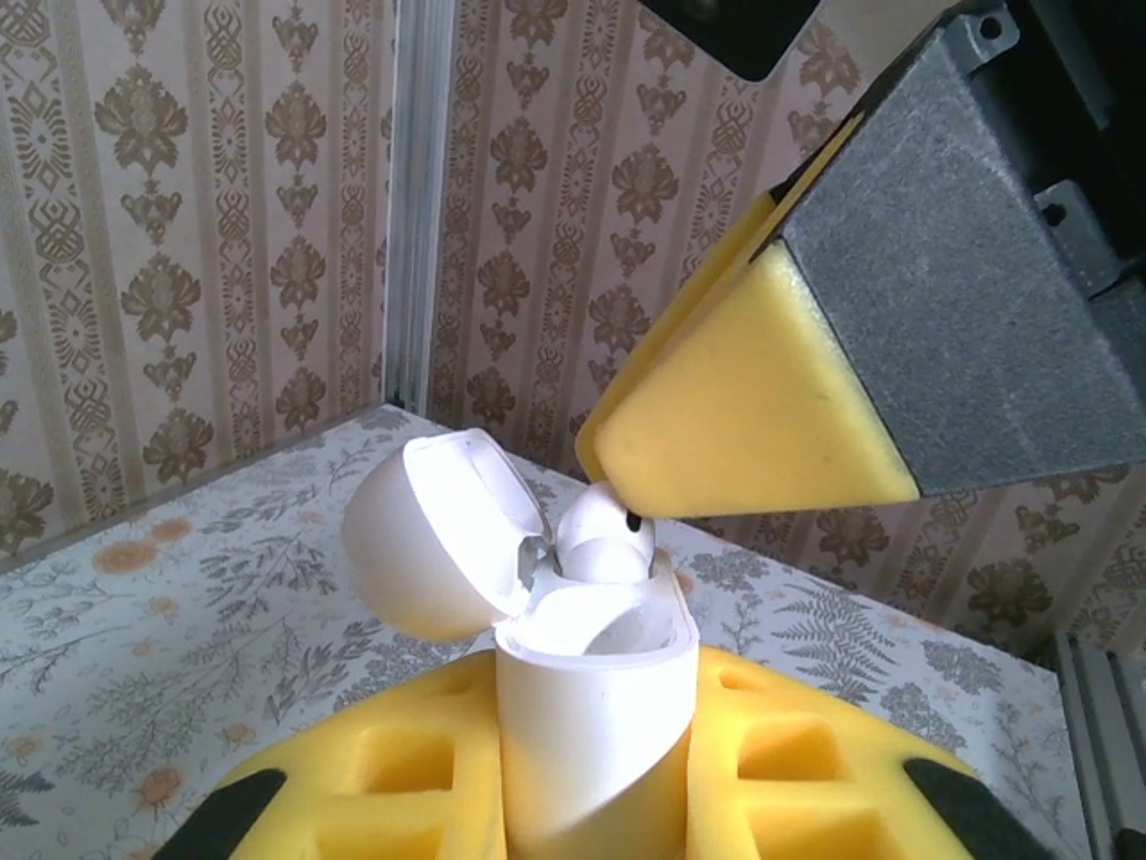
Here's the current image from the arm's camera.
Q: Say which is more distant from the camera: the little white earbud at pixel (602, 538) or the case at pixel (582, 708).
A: The little white earbud.
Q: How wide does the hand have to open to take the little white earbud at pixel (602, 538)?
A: 14 mm.
